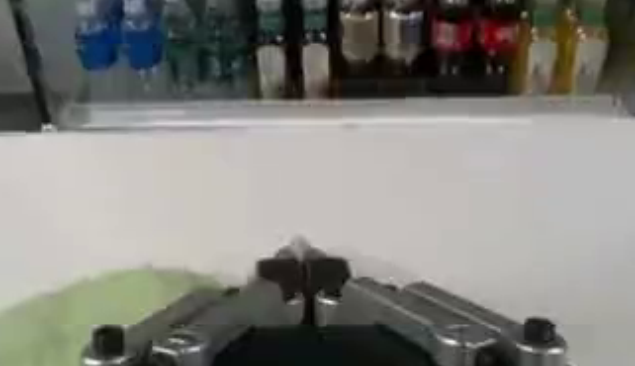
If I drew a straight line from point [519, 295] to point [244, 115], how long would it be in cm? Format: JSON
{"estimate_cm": 93.8}
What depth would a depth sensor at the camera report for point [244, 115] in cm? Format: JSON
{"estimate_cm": 112.8}
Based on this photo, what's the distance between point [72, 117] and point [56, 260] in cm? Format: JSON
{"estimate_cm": 92.3}
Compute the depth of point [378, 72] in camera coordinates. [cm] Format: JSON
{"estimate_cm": 108.8}
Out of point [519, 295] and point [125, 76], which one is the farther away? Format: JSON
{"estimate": "point [125, 76]"}
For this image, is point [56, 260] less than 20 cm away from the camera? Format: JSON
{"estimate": false}
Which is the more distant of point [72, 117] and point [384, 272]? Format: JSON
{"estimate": "point [72, 117]"}
